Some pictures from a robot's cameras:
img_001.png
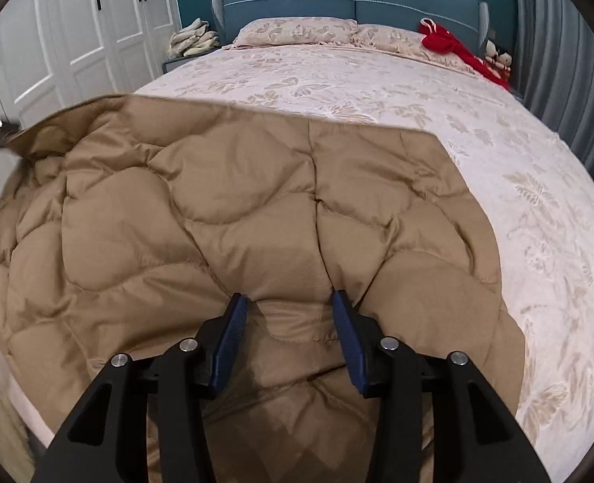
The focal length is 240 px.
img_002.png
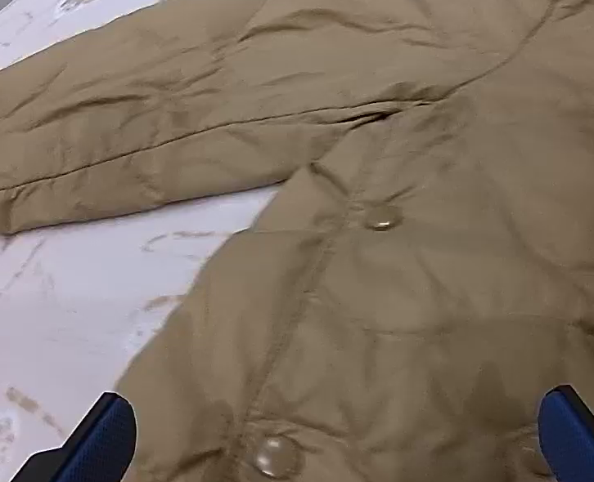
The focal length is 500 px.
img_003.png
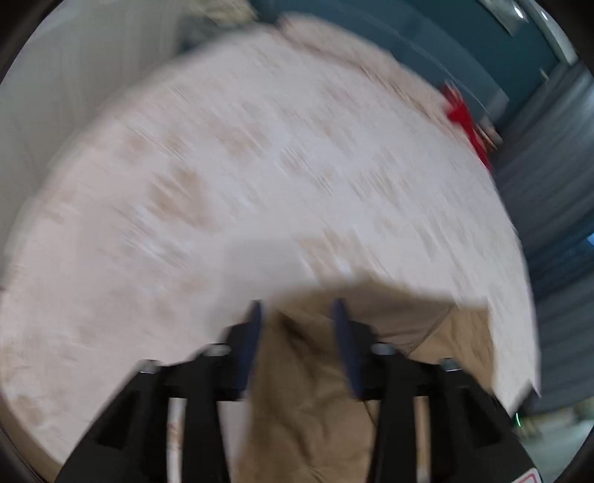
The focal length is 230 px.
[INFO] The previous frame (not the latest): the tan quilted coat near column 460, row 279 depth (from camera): 152 millimetres
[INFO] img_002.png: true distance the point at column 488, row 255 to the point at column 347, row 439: 75 millimetres
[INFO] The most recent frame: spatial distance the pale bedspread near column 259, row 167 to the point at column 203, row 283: 205 millimetres
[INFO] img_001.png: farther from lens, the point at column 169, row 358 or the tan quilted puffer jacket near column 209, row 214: the tan quilted puffer jacket near column 209, row 214
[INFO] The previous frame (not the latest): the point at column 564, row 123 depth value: 188 millimetres
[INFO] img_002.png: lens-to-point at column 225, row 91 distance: 238 millimetres
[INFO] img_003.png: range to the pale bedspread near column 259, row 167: 352 millimetres
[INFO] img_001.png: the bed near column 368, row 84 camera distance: 473 millimetres
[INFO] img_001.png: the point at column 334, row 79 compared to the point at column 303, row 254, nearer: the point at column 303, row 254
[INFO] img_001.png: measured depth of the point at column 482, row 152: 297 millimetres
